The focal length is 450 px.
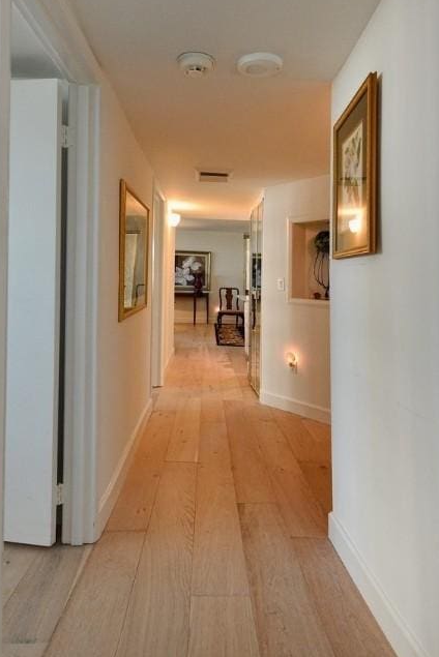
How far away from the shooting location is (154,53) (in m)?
1.82

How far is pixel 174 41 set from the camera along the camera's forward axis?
5.71 feet

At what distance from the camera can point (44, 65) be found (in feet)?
5.97

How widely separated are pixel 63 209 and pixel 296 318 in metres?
2.59

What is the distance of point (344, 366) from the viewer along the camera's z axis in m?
1.87

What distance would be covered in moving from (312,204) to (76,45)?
260 cm

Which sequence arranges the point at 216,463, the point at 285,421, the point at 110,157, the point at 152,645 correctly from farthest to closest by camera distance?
the point at 285,421
the point at 216,463
the point at 110,157
the point at 152,645

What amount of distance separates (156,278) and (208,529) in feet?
10.3

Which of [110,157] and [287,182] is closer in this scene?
[110,157]

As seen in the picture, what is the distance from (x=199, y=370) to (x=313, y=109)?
398 centimetres

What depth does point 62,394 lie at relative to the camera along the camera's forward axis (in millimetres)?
1923

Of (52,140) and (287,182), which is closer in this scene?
(52,140)

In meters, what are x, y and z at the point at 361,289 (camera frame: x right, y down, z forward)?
(0.53, -0.15, 1.66)

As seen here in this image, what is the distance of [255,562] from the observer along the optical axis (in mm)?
1778

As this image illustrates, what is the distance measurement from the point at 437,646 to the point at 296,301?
10.2ft

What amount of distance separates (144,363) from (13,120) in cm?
204

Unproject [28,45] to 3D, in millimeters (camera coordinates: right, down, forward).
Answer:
(-710, -1054, 1668)

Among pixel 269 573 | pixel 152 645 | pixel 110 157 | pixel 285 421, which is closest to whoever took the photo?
pixel 152 645

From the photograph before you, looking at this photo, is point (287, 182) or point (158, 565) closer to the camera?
point (158, 565)

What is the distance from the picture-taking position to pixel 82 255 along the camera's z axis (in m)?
1.87

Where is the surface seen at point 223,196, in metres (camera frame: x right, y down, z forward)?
(0.04, -1.40, 4.73)

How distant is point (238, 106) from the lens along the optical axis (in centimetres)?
230

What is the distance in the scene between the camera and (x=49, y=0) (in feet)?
4.50
